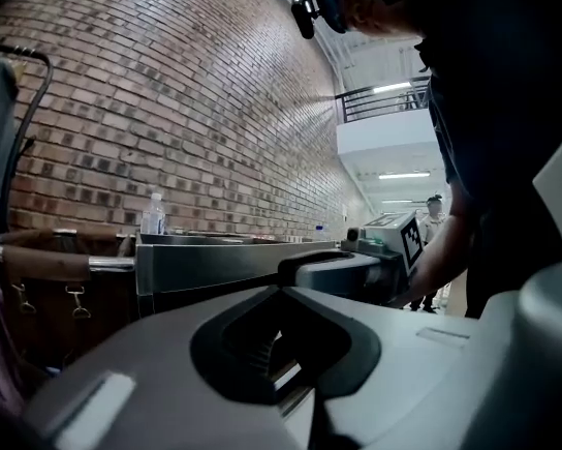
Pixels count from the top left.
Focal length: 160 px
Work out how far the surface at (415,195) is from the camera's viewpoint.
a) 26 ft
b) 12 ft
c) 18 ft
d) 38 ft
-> b)
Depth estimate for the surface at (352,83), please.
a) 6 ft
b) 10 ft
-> b)
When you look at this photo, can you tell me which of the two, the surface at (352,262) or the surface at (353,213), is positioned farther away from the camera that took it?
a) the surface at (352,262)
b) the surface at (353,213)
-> b)
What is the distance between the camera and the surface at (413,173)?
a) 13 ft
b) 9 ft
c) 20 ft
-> b)
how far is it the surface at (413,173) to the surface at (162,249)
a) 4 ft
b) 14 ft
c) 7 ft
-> b)
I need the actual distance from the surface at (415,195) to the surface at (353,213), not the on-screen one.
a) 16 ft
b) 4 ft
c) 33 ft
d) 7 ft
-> d)
